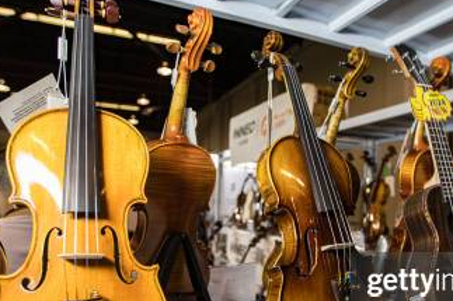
[request] Judging by the image, how wide do you think the violin neck at x=82, y=129 is?
[reply] About 0.042 metres, judging by the image.
[request] Give the true size of the violin neck at x=82, y=129 along its longest axis.
[reply] I'd guess 0.274 metres.
[request] Between the violin string at x=86, y=129 and the violin neck at x=82, y=129, what's the distance?
[reply] My estimate is 0.005 metres.
[request] How far back from the lens is the violin string at x=86, y=129?
[reply] Estimated at 0.605 metres.
